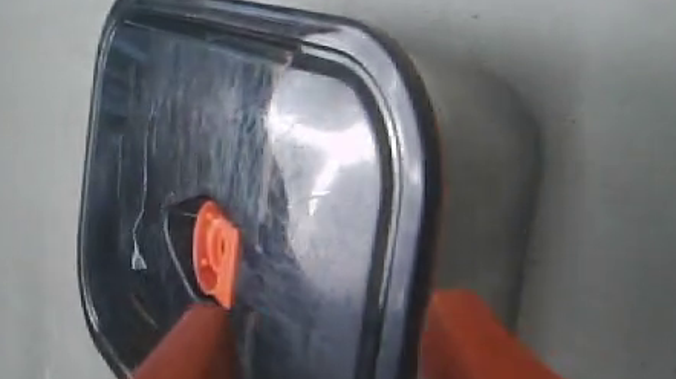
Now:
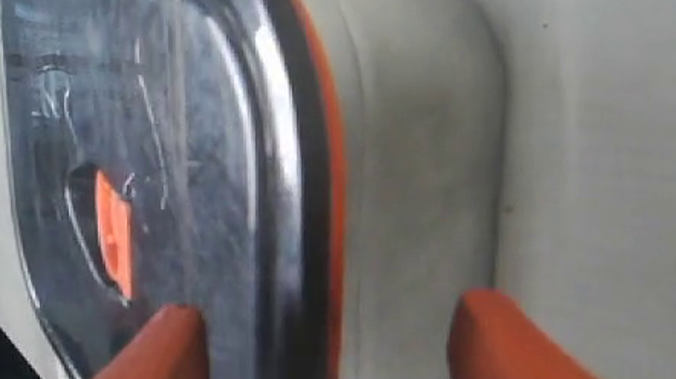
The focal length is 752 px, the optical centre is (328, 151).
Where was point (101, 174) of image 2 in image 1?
[208, 207]
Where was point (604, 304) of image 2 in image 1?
[610, 338]
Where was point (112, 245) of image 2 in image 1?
[206, 267]
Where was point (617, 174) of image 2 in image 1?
[625, 236]
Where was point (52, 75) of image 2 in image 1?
[162, 124]
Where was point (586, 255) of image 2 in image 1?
[597, 299]
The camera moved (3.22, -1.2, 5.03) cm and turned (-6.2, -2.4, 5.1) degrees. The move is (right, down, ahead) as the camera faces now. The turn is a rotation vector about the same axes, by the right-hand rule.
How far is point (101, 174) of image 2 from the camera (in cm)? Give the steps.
In image 1: (208, 207)
Lens distortion: small
With the camera's turn undone = (208, 207) rotated by (6.2, 2.4, -5.1) degrees = (242, 134)
Parallax in x = 242 - 101 = 141 px
Pixels from centre = 242 - 328 = -86 px
Depth = (focal length · move right - pixels from centre · move ahead) / parallax = (752 · 3.22 - (-86) · 5.03) / 141 = (2421.44 - (-432.58)) / 141 = 2854.02 / 141 = 20.2 cm
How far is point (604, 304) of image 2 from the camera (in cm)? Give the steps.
In image 1: (610, 338)
Lens distortion: small
With the camera's turn undone = (610, 338) rotated by (6.2, 2.4, -5.1) degrees = (653, 229)
Parallax in y = 229 - 304 = -75 px
Pixels from centre = 229 - 151 = 78 px
Depth = (focal length · move down - pixels from centre · move ahead) / parallax = (752 · (-1.2) - 78 · 5.03) / (-75) = (-902.4 - 392.34) / (-75) = -1294.74 / (-75) = 17.3 cm
